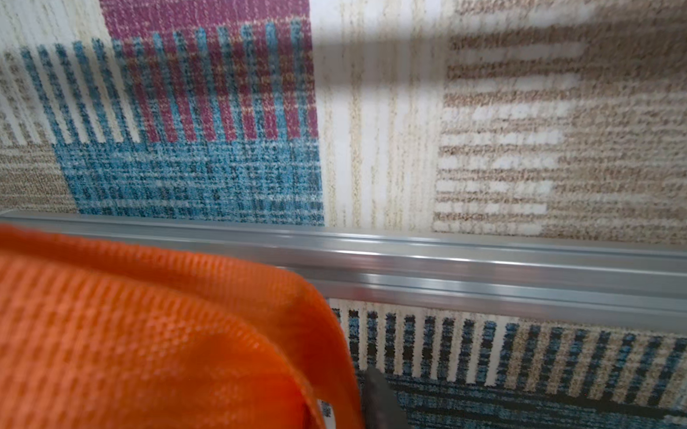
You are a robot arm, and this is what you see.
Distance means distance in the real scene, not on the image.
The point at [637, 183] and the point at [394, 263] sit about 14.8 centimetres from each other.
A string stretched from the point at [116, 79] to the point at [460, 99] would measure 22.4 centimetres.
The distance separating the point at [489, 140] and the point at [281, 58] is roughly 13.3 centimetres.
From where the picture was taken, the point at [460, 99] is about 17.5 centimetres away.
